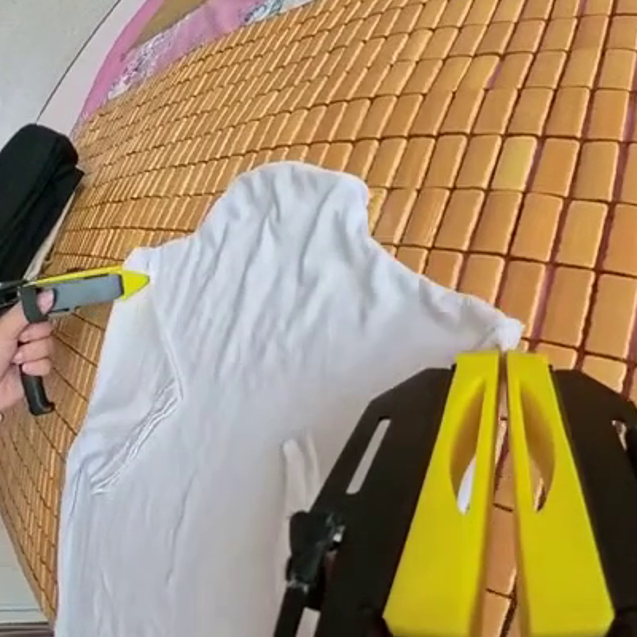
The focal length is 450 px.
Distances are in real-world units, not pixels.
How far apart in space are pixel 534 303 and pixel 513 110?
128 millimetres

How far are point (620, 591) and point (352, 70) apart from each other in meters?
0.39

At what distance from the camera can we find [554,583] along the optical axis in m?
0.05

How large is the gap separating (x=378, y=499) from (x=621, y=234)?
0.565 ft

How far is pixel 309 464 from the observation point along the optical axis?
0.25 meters

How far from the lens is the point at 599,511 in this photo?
5.9cm

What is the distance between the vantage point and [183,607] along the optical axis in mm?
293

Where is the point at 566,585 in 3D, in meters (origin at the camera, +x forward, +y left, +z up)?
(0.051, -0.033, -0.040)

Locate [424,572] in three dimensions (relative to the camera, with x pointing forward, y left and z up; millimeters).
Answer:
(61, -14, -39)

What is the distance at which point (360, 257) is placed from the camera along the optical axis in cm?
26.5

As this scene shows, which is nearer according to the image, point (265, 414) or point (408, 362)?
point (408, 362)

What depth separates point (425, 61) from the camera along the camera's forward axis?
0.30 meters

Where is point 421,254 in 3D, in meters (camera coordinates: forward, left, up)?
(0.240, -0.054, 0.036)

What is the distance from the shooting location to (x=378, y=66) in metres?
0.33

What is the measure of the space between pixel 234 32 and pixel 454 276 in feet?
1.84

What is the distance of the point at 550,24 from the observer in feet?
0.79

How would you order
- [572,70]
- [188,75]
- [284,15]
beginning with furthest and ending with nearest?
1. [188,75]
2. [284,15]
3. [572,70]

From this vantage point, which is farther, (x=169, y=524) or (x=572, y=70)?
(x=169, y=524)

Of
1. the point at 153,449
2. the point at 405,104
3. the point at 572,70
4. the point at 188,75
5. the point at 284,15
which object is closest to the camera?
the point at 572,70

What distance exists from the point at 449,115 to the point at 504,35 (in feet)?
0.27

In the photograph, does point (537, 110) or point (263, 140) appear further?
point (263, 140)

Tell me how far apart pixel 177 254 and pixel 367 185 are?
8.17 inches

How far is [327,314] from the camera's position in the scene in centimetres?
27.1
